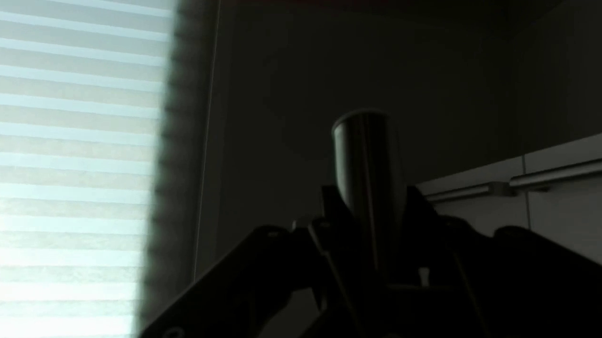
Question: In this picture, how far from the camera is the surface at (126, 227)? I need it in centimetres. Round it.
Answer: 64

Question: is the silver salt shaker at (364, 164) closer than 30 cm to the camera
Answer: Yes

Question: How far is the surface at (273, 200) from where the picture was taken? I need it in centimetres. Round it.
Answer: 66

Question: What's the distance from my viewpoint to the surface at (168, 202)? I need it in centimetres. Round it.
Answer: 67

Question: Can you tell how far the surface at (142, 129) is from the camera? I need it in centimetres. Round it.
Answer: 67

Question: Range to the surface at (72, 241)? I need it in centimetres. Round it.
Answer: 62

Question: How far into the scene is the surface at (447, 110), counting from the camera? I need it in centimetres. Round it.
Answer: 77

